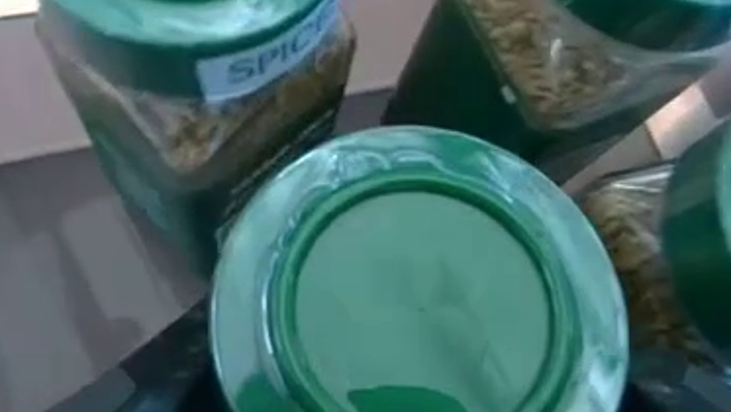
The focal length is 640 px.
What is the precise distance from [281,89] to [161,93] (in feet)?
0.06

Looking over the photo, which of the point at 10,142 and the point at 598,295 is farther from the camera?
the point at 10,142

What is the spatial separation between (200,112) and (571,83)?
0.211ft

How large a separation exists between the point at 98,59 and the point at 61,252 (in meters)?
0.11

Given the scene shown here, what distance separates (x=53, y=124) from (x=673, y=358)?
0.570 ft

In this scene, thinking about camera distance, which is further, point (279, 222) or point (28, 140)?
point (28, 140)

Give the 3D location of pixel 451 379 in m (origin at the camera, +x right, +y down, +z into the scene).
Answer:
(0.009, 0.018, 0.068)

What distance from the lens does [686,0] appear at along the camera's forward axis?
0.10 m

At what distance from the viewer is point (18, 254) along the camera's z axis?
17.1 cm

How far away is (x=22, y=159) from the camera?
0.18 metres

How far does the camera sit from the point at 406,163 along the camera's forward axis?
0.249 feet

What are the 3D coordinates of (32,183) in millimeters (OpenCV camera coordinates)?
(-96, -6, 178)

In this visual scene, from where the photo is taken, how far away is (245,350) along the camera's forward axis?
2.67 inches

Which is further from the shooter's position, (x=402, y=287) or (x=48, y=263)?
(x=48, y=263)

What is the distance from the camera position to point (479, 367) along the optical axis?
68 mm

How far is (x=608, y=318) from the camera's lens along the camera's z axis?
7.1 cm

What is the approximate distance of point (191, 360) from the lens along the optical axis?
7.4cm

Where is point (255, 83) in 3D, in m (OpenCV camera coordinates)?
(-0.015, -0.017, 0.089)

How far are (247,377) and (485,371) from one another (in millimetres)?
25

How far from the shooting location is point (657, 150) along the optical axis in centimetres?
21.6
